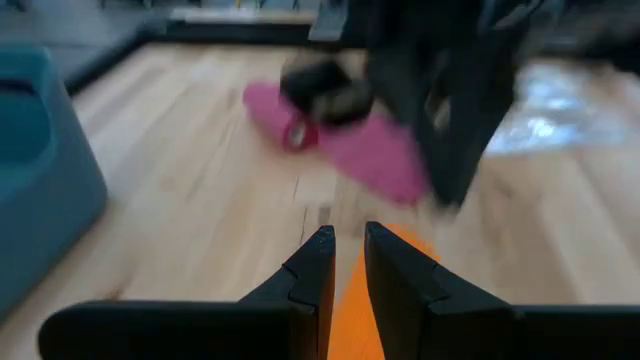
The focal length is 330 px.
L/R of the teal plastic bin at [52, 181] w.r.t. gripper = left
TCP advance needed to reach the teal plastic bin at [52, 181] (cm) = 10.4
